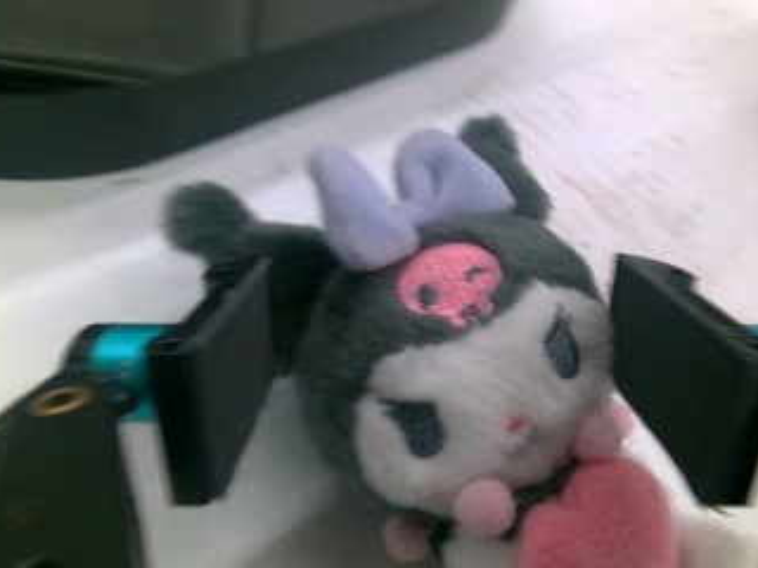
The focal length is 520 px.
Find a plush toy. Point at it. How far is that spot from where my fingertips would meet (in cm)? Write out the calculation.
Where the fingertips would meet: at (439, 318), depth ≈ 11.4 cm
Plush toy: at (441, 327), depth ≈ 8.5 cm
Forward = object depth - fingertip depth = 8.5 - 11.4 = -2.9 cm
Right of the fingertips ≈ -0.2 cm
Down from the fingertips ≈ 0.0 cm
Total distance = sqrt(forward^2 + right^2 + down^2) = sqrt((-2.9)^2 + (-0.2)^2 + 0.0^2) = 2.9 cm
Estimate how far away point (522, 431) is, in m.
0.081
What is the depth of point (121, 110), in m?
0.135
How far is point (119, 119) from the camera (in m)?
0.137
